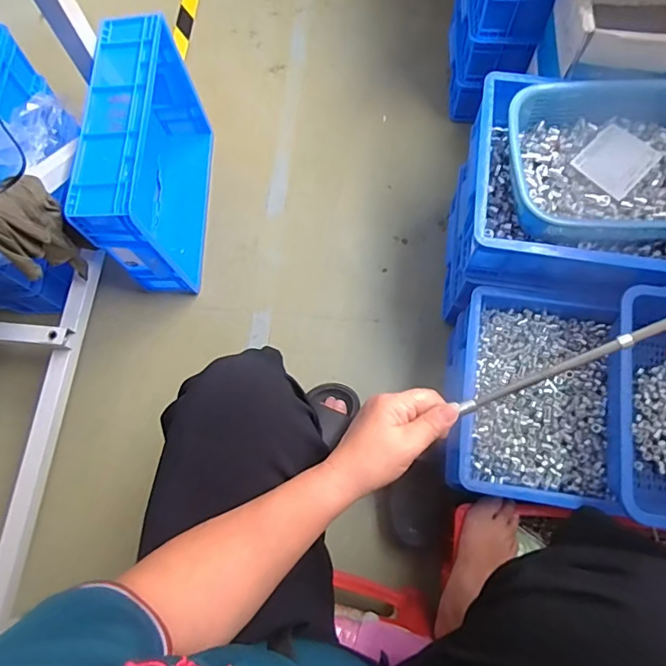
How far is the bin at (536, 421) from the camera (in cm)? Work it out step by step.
Edges: (535, 295), (535, 503)
True size ~ 32.5 cm
Apparent size = 503 - 295 = 208 px
Focal length ~ 480 px
Depth = focal length * true size / apparent size = 480 * 32.5 / 208 = 75.0 cm
